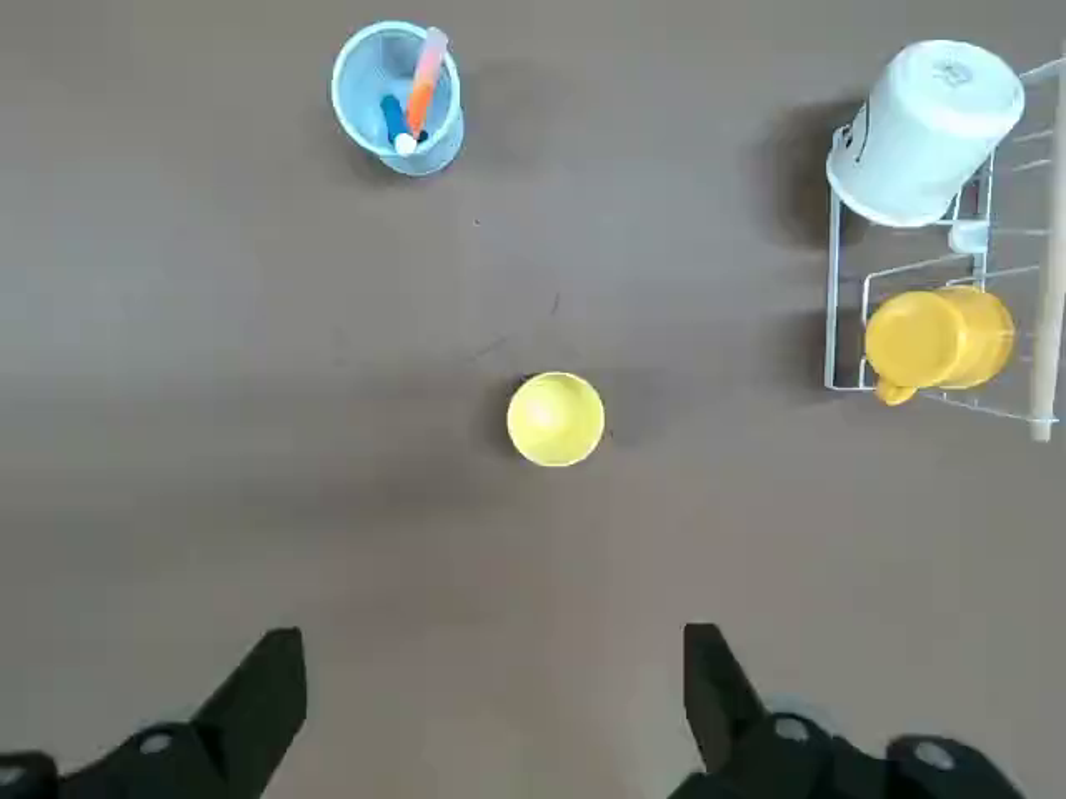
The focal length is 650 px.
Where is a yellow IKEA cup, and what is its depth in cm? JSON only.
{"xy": [945, 337], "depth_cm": 42.0}
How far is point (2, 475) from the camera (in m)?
0.598
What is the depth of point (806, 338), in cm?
57.9
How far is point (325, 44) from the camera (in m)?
0.534
